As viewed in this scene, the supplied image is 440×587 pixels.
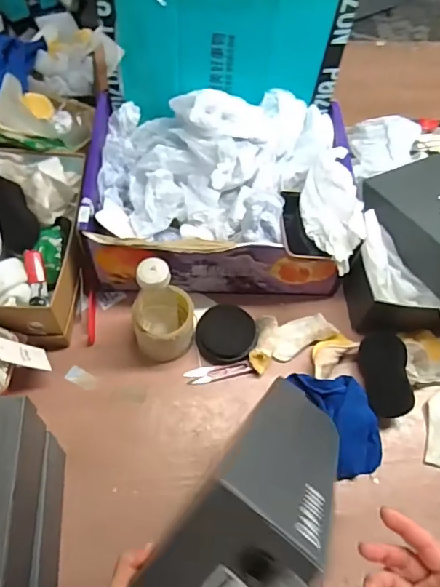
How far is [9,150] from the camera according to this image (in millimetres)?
811

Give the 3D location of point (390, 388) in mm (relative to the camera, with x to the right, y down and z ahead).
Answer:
(250, 140, 696)

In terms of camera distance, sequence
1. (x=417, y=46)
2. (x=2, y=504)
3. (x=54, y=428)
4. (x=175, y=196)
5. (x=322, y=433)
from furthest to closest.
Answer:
(x=417, y=46) → (x=175, y=196) → (x=54, y=428) → (x=322, y=433) → (x=2, y=504)

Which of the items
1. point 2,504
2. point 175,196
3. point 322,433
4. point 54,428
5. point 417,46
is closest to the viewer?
point 2,504

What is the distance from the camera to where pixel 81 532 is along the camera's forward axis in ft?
1.946

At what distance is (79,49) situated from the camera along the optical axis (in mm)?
929

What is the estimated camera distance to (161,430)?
676 mm

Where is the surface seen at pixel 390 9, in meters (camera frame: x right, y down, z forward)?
(0.801, -1.324, 2.383)

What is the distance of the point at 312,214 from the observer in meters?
0.679

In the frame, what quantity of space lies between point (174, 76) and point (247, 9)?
0.480ft

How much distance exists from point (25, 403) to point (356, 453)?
0.437m

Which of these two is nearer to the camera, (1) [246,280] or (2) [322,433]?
(2) [322,433]

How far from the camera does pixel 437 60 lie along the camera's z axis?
3.832 ft

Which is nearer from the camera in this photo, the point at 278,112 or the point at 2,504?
the point at 2,504

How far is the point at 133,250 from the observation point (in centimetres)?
70.3

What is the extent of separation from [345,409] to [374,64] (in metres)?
0.889

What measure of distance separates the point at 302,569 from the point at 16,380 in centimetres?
50.4

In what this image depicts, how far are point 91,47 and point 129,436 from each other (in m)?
0.751

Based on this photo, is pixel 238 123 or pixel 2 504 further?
pixel 238 123

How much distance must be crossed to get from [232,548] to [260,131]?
0.618 meters

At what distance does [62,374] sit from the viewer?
2.323 feet

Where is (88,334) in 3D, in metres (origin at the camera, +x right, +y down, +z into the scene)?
(-0.202, 0.065, 0.733)

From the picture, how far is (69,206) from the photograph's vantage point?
0.791 metres
